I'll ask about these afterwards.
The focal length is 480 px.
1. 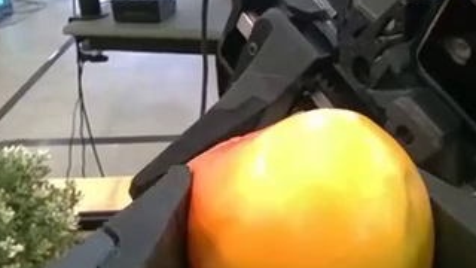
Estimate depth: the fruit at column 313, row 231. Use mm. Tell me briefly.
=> Estimated at 78 mm.
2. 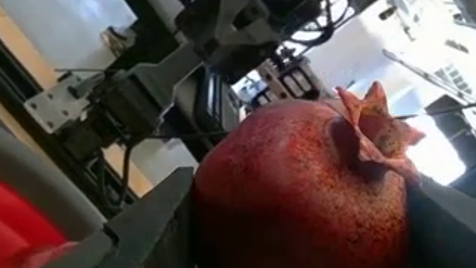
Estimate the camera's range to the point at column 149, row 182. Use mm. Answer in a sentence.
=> The depth is 821 mm.
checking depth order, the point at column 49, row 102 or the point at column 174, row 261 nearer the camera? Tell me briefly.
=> Going with the point at column 174, row 261.
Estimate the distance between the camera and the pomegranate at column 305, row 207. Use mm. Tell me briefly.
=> Estimated at 85 mm.
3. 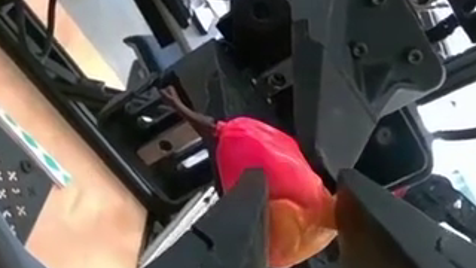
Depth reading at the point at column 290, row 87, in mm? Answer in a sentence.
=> That's 188 mm.
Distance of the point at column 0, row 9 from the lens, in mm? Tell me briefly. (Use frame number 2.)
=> Estimated at 727 mm.
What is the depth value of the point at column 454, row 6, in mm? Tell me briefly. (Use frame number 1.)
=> Roughly 142 mm from the viewpoint.
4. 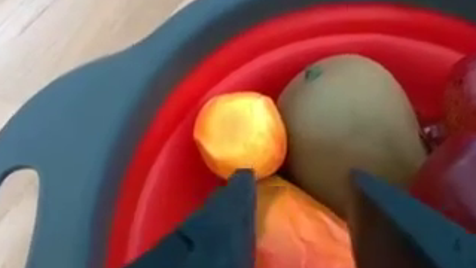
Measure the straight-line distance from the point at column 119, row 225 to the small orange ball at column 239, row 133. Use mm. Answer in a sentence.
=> It comes to 41 mm.
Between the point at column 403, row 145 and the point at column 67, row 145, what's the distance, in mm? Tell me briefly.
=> approx 98 mm
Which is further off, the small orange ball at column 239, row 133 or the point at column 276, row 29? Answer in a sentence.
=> It's the point at column 276, row 29.
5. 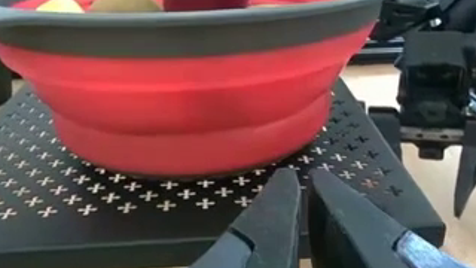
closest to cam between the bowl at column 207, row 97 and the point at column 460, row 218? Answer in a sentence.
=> The bowl at column 207, row 97 is the nearer one.
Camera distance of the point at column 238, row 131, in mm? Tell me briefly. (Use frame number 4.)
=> Depth: 141 mm.
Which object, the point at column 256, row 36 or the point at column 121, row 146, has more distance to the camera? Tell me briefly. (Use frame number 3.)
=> Looks like the point at column 121, row 146.
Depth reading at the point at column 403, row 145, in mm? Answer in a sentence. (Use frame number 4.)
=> I'd estimate 150 mm.
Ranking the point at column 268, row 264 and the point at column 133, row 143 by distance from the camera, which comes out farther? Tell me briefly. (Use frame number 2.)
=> Farther: the point at column 133, row 143
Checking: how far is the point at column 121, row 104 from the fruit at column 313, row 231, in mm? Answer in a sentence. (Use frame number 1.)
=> It's about 3019 mm.
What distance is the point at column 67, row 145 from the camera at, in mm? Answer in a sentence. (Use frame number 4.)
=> That's 118 mm.
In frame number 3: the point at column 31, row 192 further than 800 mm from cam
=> no
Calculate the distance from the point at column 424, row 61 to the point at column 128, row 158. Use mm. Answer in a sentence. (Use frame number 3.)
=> I'd say 131 mm.
